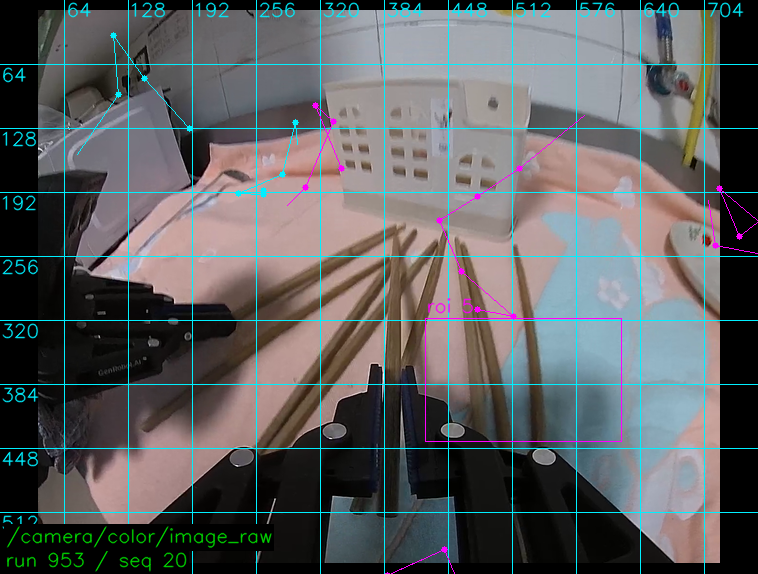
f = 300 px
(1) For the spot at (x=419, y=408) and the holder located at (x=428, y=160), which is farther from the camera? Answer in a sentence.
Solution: Between the spot at (x=419, y=408) and the holder located at (x=428, y=160), the greater distance from the camera belongs to the holder located at (x=428, y=160).
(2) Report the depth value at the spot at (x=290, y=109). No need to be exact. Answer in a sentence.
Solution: From where the picture was taken, the spot at (x=290, y=109) is about 16 in away.
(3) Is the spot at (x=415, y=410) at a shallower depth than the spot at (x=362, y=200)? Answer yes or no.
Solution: yes
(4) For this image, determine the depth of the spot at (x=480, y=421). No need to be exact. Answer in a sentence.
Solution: The depth of the spot at (x=480, y=421) is 5 in.
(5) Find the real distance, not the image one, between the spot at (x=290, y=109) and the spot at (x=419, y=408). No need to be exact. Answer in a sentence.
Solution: The segment joining the spot at (x=290, y=109) and the spot at (x=419, y=408) has a length of 19 in.
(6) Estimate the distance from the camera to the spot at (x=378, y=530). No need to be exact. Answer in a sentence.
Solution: From the lens, the spot at (x=378, y=530) is about 4 in away.
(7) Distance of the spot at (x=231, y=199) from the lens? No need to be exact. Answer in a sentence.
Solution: The scene depth at the spot at (x=231, y=199) is 16 in.
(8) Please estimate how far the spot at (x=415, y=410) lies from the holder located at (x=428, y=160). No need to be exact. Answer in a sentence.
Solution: As the crow flies, the spot at (x=415, y=410) to the holder located at (x=428, y=160) is 9 in.
